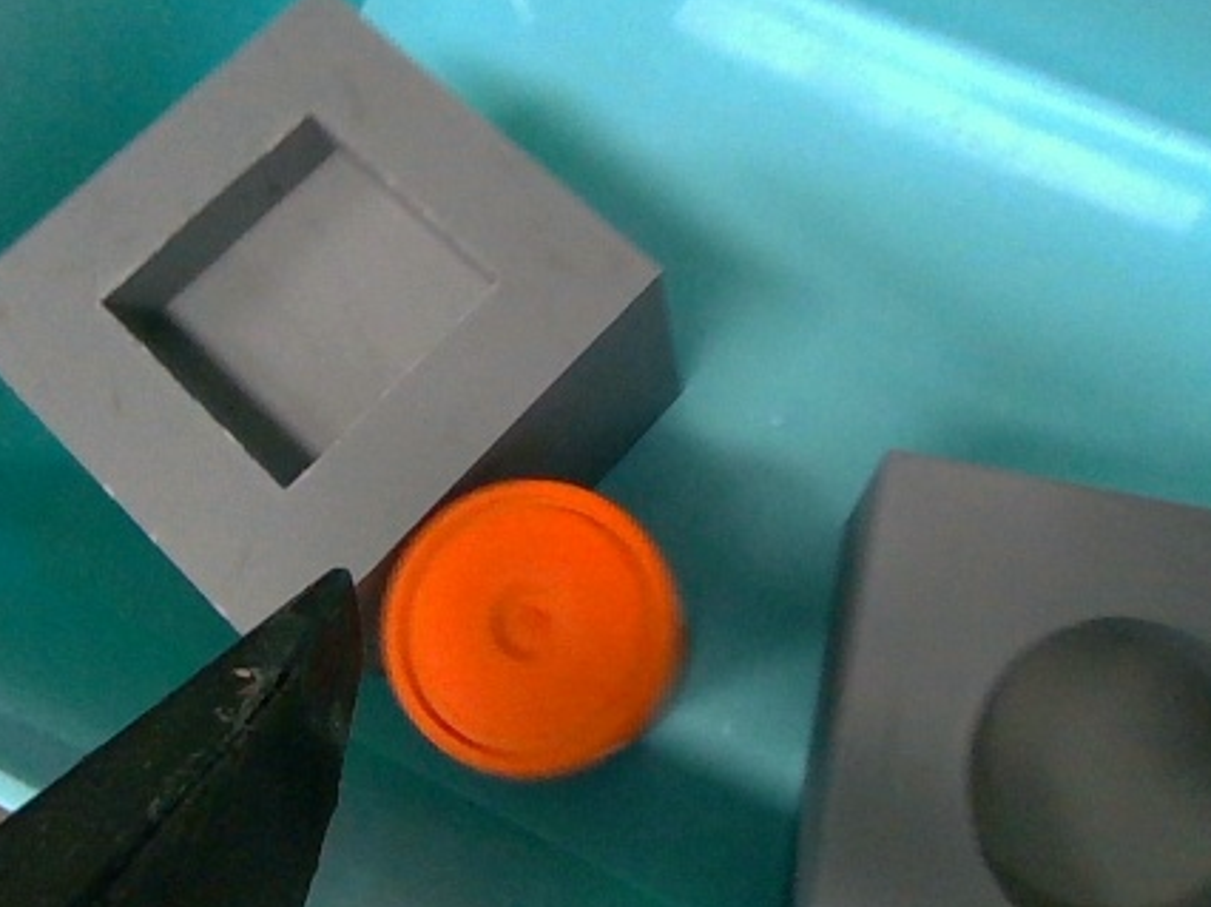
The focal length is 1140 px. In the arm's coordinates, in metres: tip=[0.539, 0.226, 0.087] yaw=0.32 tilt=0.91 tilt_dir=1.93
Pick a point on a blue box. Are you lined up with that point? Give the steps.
Blue box: pixel (1078, 98)
Going straight down, the gripper lands at: (774, 720)
Offset right in the image: about 0.078 m
Offset up in the image: about 0.151 m
Image right, in the arm's axes = (cos(yaw), sin(yaw)) = (cos(0.32), sin(0.32)) = (0.949, 0.315)
Image up, in the arm's axes = (-sin(yaw), cos(yaw)) = (-0.315, 0.949)
Move = offset right * image right + offset up * image up = 0.078 * (0.949, 0.315) + 0.151 * (-0.315, 0.949) = (0.026, 0.168) m
Goal = tip + move = (0.539, 0.226) + (0.026, 0.168) = (0.565, 0.394) m
Distance to move = sqrt(0.026^2 + 0.168^2) = 0.170 m
Lined up (within 0.02 m)? 0.170 >= 0.02, so no
